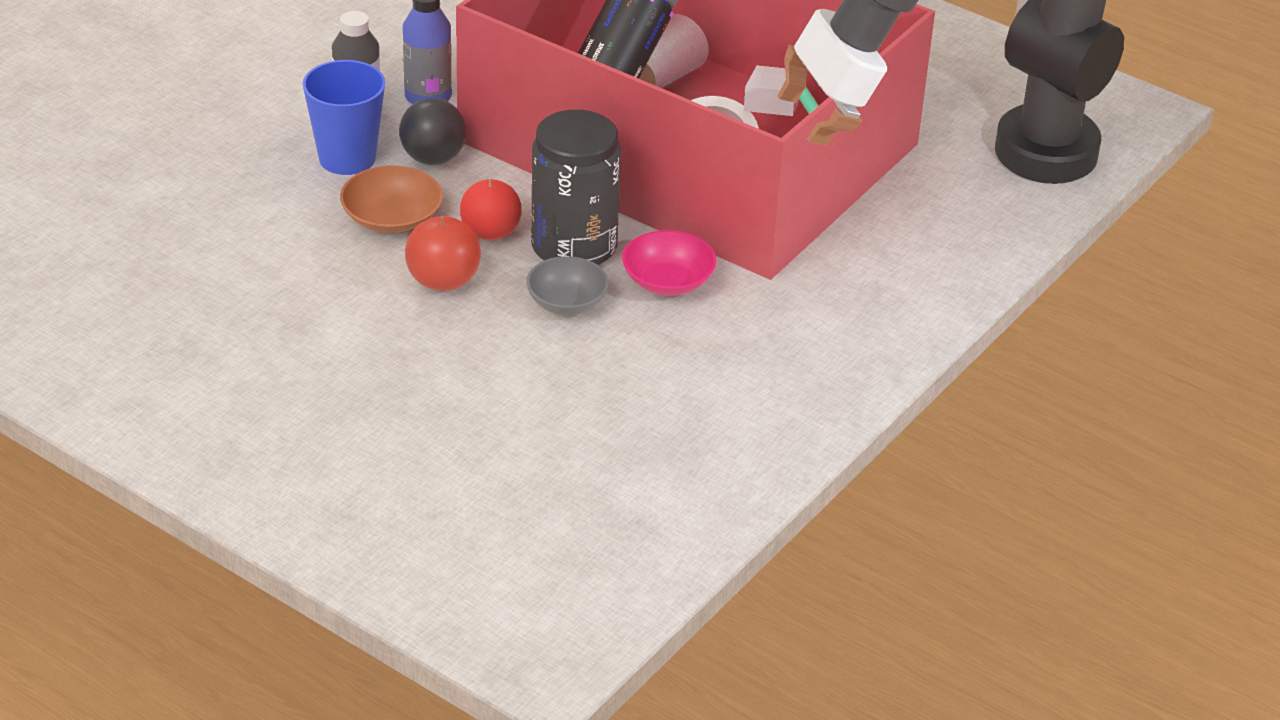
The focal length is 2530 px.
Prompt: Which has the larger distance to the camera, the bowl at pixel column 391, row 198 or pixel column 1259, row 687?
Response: Pixel column 1259, row 687 is further.

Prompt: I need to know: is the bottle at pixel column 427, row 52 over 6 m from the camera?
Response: No

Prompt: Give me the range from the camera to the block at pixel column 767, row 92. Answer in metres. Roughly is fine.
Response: The camera is 2.7 m from the block at pixel column 767, row 92.

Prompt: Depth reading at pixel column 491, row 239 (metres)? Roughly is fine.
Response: Roughly 2.6 m from the viewpoint.

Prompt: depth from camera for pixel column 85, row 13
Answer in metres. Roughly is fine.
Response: 2.9 m from the camera.

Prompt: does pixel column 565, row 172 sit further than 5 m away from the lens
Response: No

